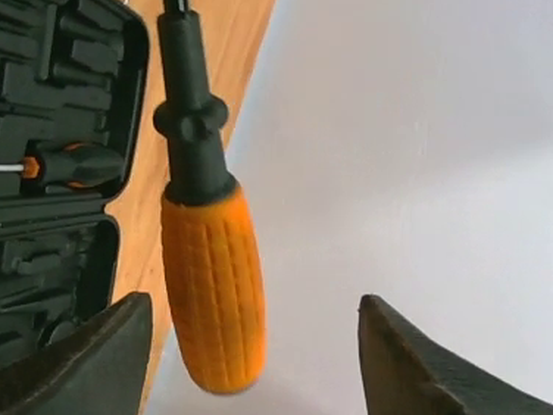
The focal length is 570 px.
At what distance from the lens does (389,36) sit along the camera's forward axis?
0.76 metres

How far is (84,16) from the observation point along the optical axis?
37.9cm

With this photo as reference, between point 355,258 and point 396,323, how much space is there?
583 millimetres

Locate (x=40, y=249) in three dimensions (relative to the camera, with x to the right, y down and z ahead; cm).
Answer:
(-16.3, 2.9, 39.4)

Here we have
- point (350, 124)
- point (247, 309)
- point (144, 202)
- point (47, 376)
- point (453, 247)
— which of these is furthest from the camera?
point (350, 124)

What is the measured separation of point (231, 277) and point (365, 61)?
2.165 feet

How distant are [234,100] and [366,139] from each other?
0.573ft

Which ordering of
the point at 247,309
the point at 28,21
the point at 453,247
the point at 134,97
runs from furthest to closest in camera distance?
the point at 453,247
the point at 134,97
the point at 28,21
the point at 247,309

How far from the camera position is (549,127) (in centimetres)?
68.5

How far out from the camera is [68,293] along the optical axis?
440 millimetres

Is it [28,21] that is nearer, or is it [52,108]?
[28,21]

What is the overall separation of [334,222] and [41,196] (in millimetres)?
407

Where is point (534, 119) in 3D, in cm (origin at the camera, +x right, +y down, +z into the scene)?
(31.2, -10.5, 69.1)

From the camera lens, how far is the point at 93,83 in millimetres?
412

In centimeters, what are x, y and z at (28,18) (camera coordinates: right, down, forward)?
(-14.2, -10.8, 33.1)

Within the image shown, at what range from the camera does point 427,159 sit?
706mm

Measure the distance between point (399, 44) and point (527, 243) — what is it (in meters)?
0.30

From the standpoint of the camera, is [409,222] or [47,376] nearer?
[47,376]

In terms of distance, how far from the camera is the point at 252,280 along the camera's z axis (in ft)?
0.49

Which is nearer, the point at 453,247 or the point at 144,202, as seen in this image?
the point at 144,202

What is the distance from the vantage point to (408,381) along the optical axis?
0.294ft

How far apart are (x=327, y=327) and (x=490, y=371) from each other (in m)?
0.19

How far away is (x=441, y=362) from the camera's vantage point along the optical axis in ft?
0.31
